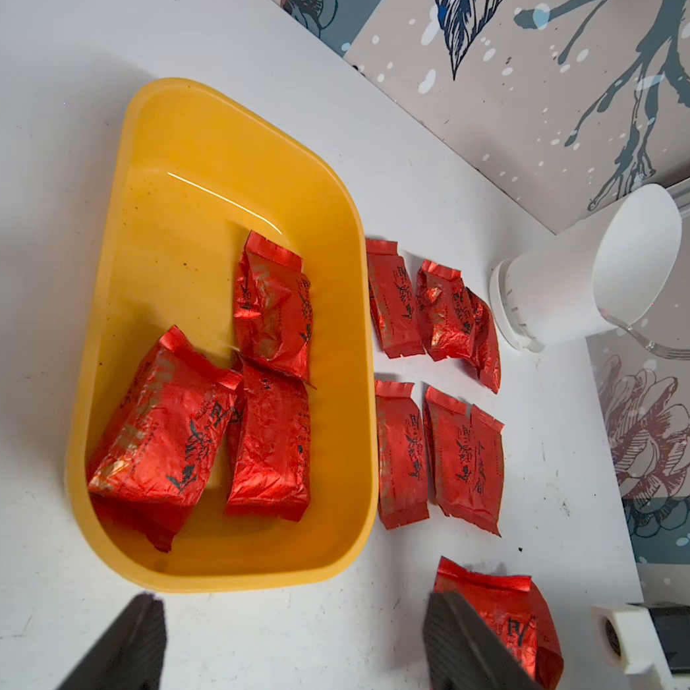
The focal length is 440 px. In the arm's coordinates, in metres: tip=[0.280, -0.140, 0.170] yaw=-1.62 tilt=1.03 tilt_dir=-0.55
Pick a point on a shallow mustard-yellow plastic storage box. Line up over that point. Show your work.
Shallow mustard-yellow plastic storage box: pixel (211, 178)
Spot straight below the gripper: (90, 576)
Error right in the image ≈ 0.034 m
Error up in the image ≈ 0.231 m
Image right, in the arm's axes = (cos(yaw), sin(yaw)) = (cos(-1.62), sin(-1.62)) = (-0.049, -0.999)
Image up, in the arm's axes = (-sin(yaw), cos(yaw)) = (0.999, -0.049)
Move = error right × image right + error up × image up = 0.034 × (-0.049, -0.999) + 0.231 × (0.999, -0.049) = (0.229, -0.045) m
New position = tip + move = (0.280, -0.140) + (0.229, -0.045) = (0.509, -0.185) m
Distance to move = √(0.229² + (-0.045)²) = 0.233 m
Lined up to begin with (within 0.02 m)? 0.233 ≥ 0.02, so no
